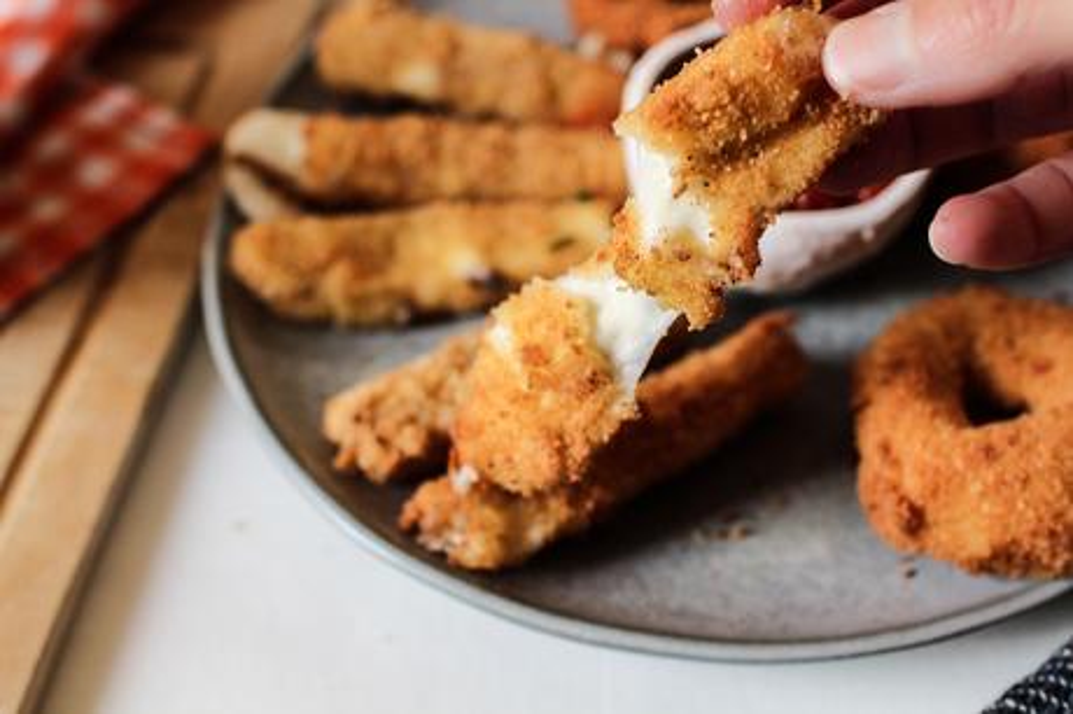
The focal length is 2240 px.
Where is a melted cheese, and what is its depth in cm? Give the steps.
Position in the image: (621, 320)
Opposite edges: (591, 274), (647, 362)
Size in pixels = sqrt((647 - 591)**2 + (362 - 274)**2) = 104 px
Actual size ~ 1.8 cm
Depth = focal length * actual size / size in pixels = 2240 * 1.8 / 104 = 38.8 cm
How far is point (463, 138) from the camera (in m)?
0.500
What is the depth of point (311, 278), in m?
0.473
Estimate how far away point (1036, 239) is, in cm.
42.1
